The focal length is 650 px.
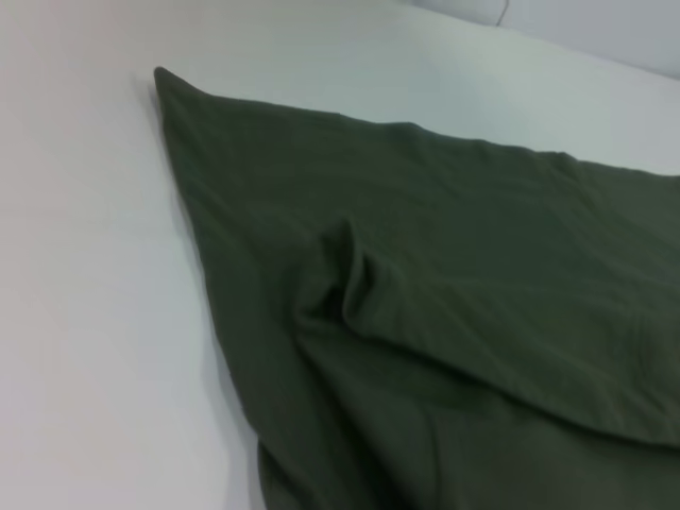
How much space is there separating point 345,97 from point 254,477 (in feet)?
1.183

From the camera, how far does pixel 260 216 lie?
1.126ft

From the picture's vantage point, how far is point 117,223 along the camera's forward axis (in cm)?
30.3

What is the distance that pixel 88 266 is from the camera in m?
0.274

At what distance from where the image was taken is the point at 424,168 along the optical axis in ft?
1.505

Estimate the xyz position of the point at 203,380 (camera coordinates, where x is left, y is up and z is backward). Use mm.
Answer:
(49, -46, -246)

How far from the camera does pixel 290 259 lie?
321 mm

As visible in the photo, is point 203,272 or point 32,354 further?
point 203,272

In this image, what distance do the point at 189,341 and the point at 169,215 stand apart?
8.6 cm

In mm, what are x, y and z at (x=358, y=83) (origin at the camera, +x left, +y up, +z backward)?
(-22, 149, -549)

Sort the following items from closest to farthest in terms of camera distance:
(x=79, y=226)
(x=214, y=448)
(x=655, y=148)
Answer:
(x=214, y=448)
(x=79, y=226)
(x=655, y=148)

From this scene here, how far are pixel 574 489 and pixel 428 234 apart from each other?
170 mm

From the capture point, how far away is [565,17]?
89.8 cm

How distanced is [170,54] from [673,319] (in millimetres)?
381

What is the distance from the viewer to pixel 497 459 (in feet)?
0.855

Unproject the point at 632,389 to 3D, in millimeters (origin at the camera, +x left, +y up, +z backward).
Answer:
(-151, -66, -330)

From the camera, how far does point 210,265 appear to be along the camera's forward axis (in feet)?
0.982

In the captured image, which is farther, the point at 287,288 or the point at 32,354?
the point at 287,288

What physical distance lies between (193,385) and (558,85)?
2.120ft

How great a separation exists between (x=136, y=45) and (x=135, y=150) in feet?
0.469

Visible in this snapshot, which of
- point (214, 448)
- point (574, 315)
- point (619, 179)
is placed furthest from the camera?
point (619, 179)

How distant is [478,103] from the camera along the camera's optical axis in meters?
0.611
